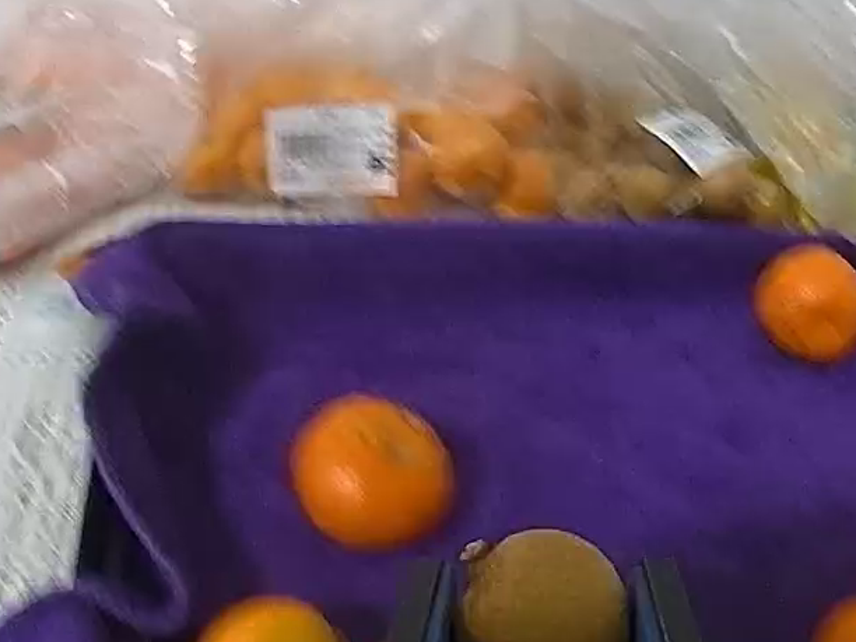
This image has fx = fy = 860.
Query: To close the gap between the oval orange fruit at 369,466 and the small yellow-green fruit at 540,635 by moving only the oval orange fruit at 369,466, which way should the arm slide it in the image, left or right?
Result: right
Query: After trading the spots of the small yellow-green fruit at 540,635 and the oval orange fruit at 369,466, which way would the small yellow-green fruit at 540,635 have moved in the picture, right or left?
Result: left
